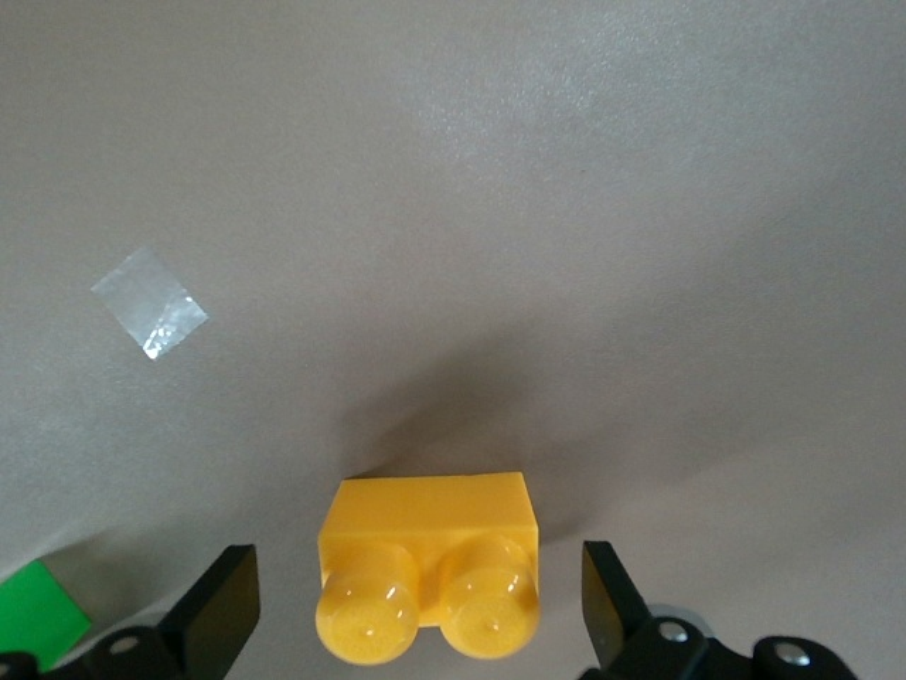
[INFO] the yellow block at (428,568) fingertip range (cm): 1.0
